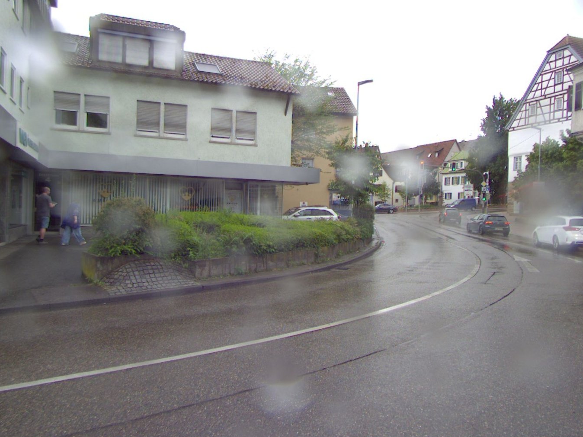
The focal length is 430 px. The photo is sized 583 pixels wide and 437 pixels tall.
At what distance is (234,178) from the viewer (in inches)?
799

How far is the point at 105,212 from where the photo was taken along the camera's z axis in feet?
29.0

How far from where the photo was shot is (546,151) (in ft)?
140

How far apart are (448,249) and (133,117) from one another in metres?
13.9

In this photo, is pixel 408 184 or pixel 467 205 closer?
pixel 467 205

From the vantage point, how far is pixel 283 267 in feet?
38.3

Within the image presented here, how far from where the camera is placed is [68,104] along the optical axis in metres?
16.7

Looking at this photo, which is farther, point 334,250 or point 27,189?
point 27,189

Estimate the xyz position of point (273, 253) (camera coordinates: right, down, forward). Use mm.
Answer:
(-528, 931, 11736)

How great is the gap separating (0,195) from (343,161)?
13045 millimetres

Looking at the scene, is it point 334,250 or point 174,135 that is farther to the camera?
point 174,135

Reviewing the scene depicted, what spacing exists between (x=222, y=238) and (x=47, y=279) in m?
3.94

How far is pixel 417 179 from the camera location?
68.3 meters

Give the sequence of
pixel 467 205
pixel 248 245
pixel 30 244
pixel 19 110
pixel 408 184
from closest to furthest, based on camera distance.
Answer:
pixel 248 245 < pixel 30 244 < pixel 19 110 < pixel 467 205 < pixel 408 184

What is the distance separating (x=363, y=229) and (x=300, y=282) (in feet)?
19.7

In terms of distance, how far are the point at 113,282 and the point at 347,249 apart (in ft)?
31.7

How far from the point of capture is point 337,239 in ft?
49.9

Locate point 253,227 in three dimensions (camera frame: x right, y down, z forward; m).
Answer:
(-1.10, 0.25, 11.90)

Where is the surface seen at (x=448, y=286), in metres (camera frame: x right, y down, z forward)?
(3.24, 1.36, 9.25)

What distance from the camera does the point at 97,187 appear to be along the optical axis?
17.2 meters

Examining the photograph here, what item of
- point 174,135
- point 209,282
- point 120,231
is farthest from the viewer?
point 174,135

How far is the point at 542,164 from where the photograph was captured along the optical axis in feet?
141

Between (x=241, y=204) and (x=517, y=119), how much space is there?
4632cm
